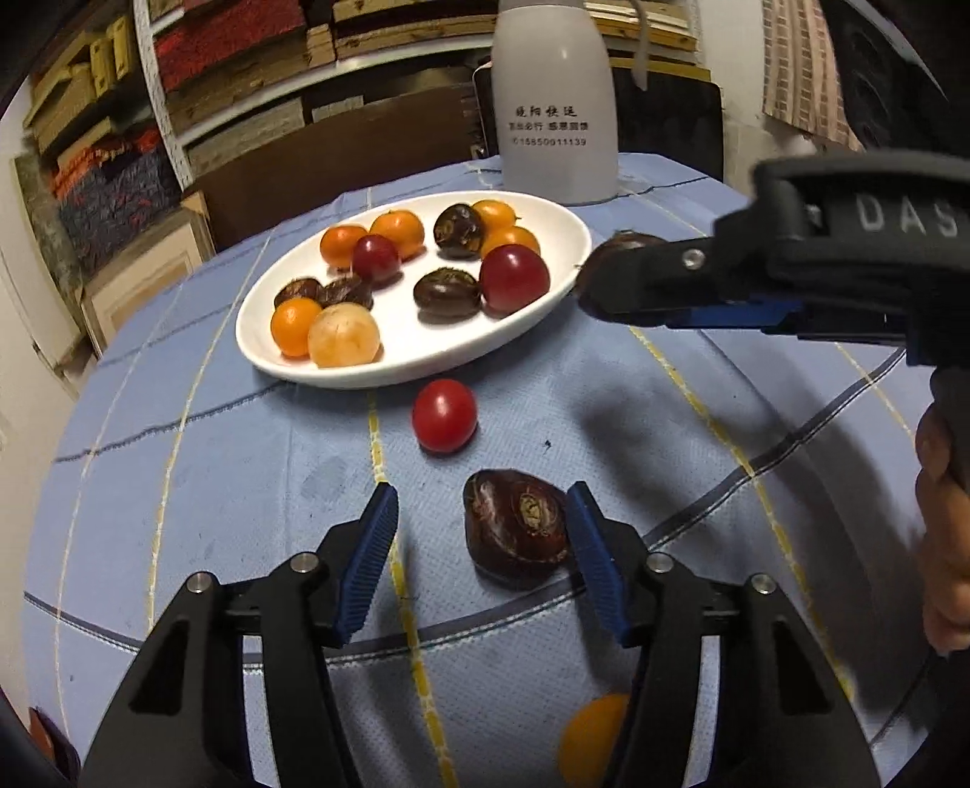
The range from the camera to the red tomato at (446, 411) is 15 cm.
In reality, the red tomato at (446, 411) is 3 cm wide.
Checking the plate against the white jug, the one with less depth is the plate.
